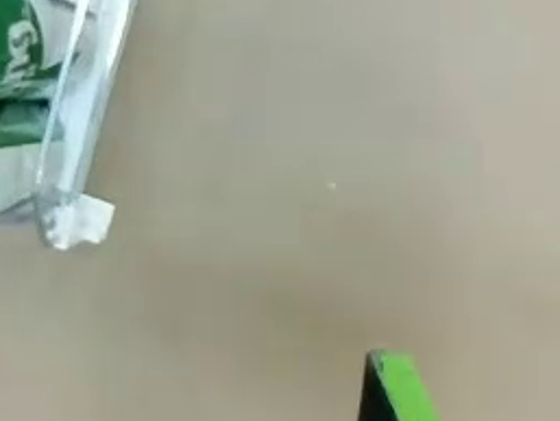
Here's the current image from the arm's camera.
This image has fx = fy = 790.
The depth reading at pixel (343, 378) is 14.2 in.
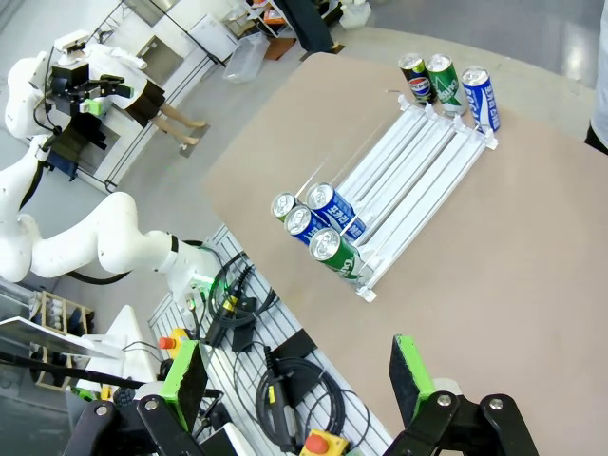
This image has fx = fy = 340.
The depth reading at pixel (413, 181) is 24.7 in.
